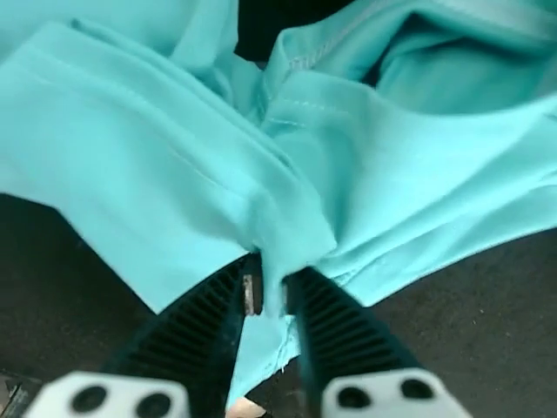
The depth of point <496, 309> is 0.204 metres.
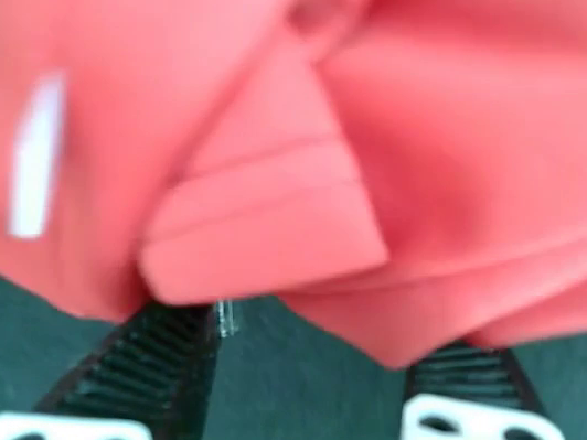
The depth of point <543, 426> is 0.077 metres.
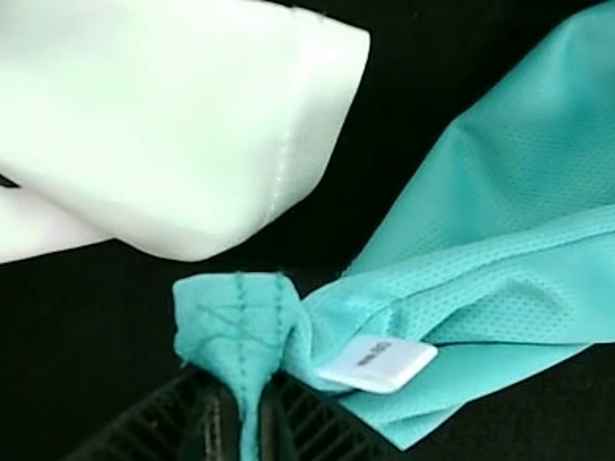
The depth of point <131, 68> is 0.159 metres.
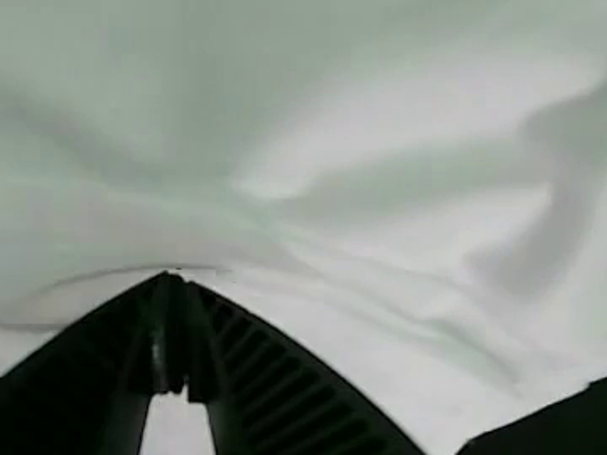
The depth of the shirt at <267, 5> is 0.133 metres.
